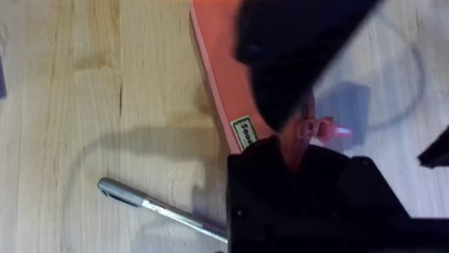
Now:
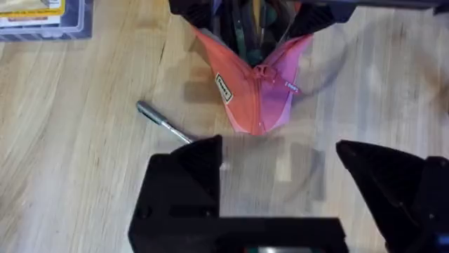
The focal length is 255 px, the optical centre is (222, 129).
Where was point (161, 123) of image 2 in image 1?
[140, 204]
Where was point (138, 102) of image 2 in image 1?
[101, 181]
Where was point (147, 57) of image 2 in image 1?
[100, 111]
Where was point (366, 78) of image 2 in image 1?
[390, 84]
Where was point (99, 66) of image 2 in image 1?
[28, 138]
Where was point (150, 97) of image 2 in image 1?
[116, 168]
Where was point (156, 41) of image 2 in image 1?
[107, 86]
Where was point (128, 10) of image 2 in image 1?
[56, 47]
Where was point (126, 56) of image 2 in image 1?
[68, 115]
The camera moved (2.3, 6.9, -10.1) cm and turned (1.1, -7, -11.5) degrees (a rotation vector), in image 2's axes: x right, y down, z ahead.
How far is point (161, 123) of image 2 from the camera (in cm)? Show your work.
Match in image 1: (140, 204)
Lens distortion: small
Corrected for the turn = (140, 204) rotated by (-1.1, 7, 11.5) degrees = (159, 192)
Shift in y = 192 - 123 = 69 px
Pixels from centre = 192 - 129 = 63 px
Depth = (focal length * move down - pixels from centre * move ahead) / shift = (255 * 6.9 - 63 * (-10.1)) / 69 = (1759.5 - (-636.3)) / 69 = 2395.8 / 69 = 34.7 cm
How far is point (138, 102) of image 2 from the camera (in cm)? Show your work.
Match in image 1: (101, 181)
Lens distortion: small
Corrected for the turn = (101, 181) rotated by (-1.1, 7, 11.5) degrees = (129, 162)
Shift in y = 162 - 102 = 60 px
Pixels from centre = 162 - 129 = 33 px
Depth = (focal length * move down - pixels from centre * move ahead) / shift = (255 * 6.9 - 33 * (-10.1)) / 60 = (1759.5 - (-333.3)) / 60 = 2092.8 / 60 = 34.9 cm
